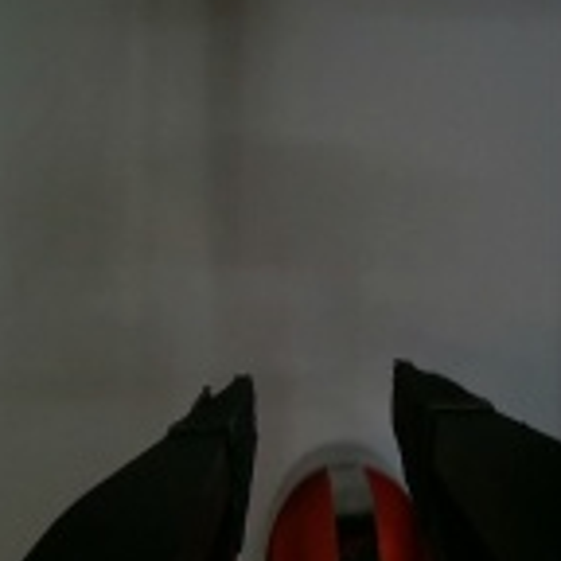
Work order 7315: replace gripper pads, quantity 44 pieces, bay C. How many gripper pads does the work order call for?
The work order calls for 44 pieces.

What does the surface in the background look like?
It is a plain, dimly lit greyish surface with faint shadows.

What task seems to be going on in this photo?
A gripper seems to be reaching toward or picking up a rounded red object, though the exact task isn't clear.

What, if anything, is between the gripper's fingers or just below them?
A rounded red object with a grey and black stripe is between the dark fingers, but it's unclear whether they are touching it.

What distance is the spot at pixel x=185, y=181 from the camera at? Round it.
Approximately 24 cm

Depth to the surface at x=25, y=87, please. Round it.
Approximately 25 cm

